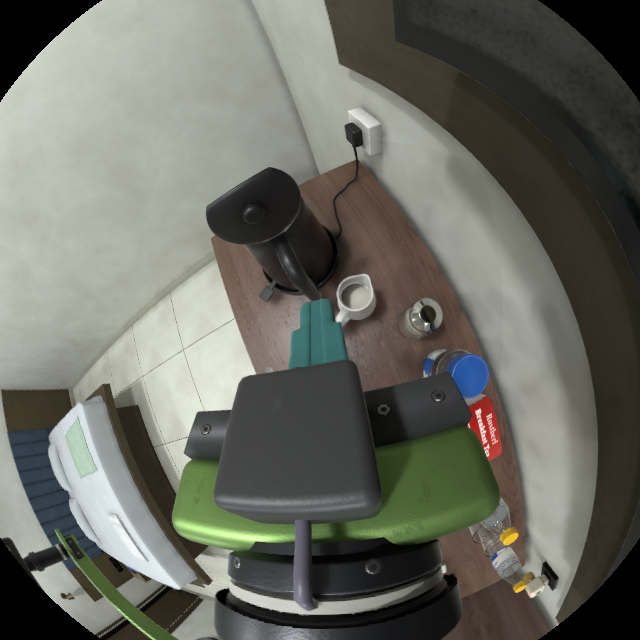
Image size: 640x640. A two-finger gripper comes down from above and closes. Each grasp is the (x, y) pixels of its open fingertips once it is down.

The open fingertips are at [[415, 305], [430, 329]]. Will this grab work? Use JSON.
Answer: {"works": false, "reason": "too_narrow"}

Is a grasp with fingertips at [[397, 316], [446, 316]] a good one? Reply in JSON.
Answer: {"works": true}

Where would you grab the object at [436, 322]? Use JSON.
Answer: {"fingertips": [[410, 298], [433, 336]]}

